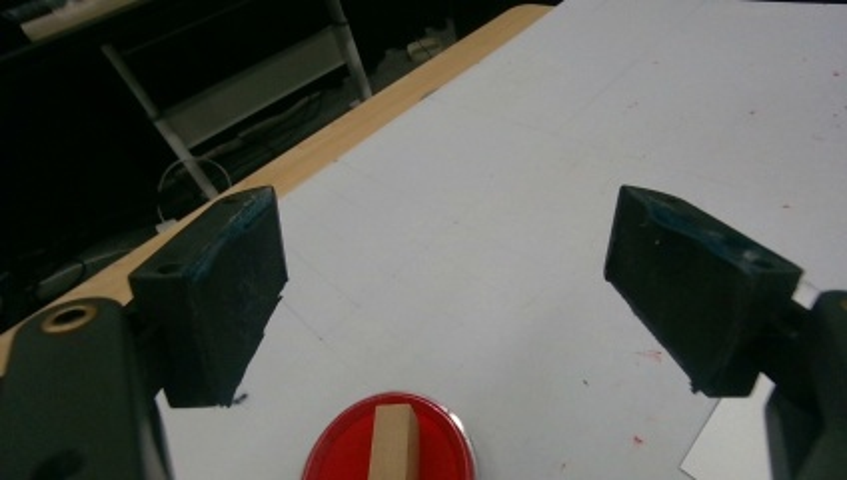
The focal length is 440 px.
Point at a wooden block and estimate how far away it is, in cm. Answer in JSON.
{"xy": [396, 443], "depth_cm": 16.9}
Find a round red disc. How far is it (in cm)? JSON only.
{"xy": [340, 457], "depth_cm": 19.4}
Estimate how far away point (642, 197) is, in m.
0.09
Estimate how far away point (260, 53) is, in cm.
158.5
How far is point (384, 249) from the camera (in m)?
0.30
